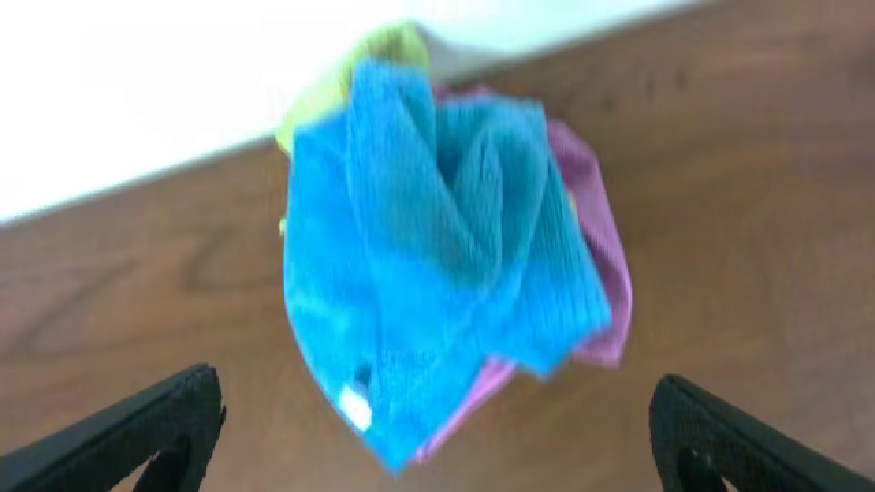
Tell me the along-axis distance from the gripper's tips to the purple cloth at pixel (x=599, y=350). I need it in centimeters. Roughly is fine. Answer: Approx. 13 cm.
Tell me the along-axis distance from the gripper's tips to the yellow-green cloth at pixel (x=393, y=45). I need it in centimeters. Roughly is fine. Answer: Approx. 24 cm.
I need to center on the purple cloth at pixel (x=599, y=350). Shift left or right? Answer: Right, as far as I can tell.
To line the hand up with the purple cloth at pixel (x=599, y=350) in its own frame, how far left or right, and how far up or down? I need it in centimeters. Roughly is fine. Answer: It's 9 cm right and 9 cm down in the gripper's frame.
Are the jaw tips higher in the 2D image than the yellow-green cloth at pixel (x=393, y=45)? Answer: No.
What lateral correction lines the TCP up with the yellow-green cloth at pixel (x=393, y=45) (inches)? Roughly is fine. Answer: Just about 1 in left.
